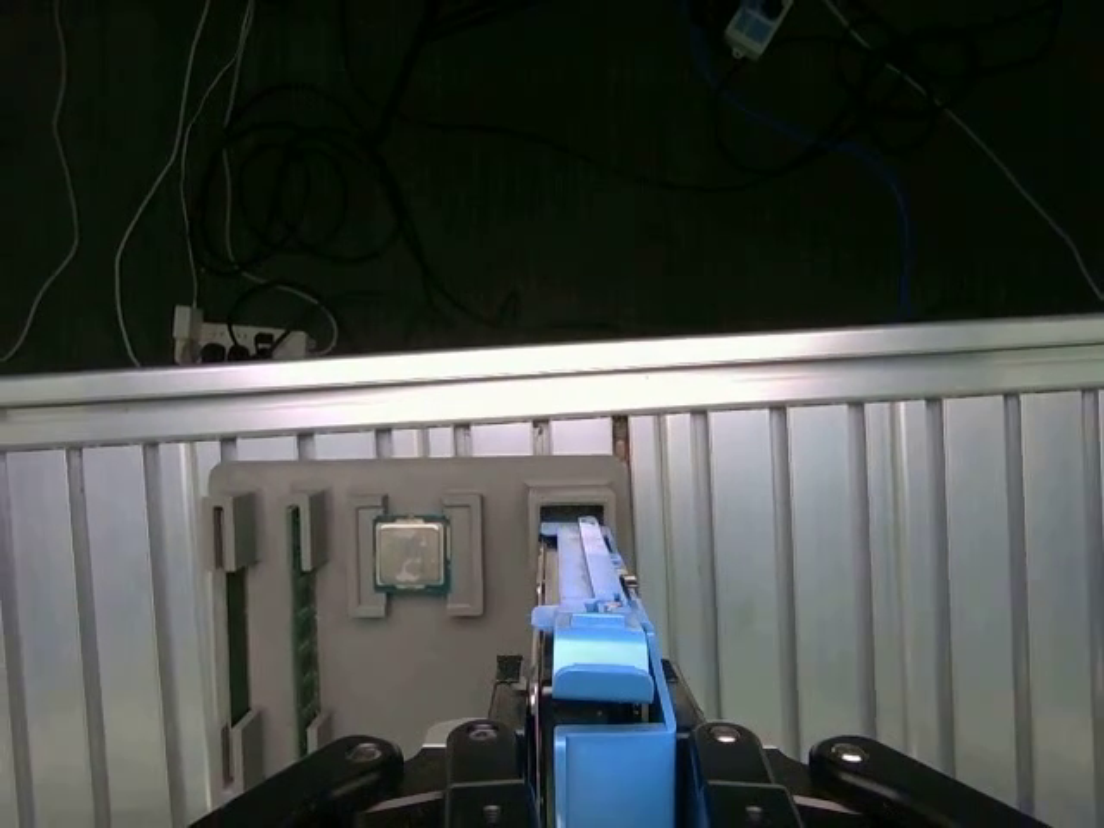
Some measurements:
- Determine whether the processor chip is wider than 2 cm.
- Yes.
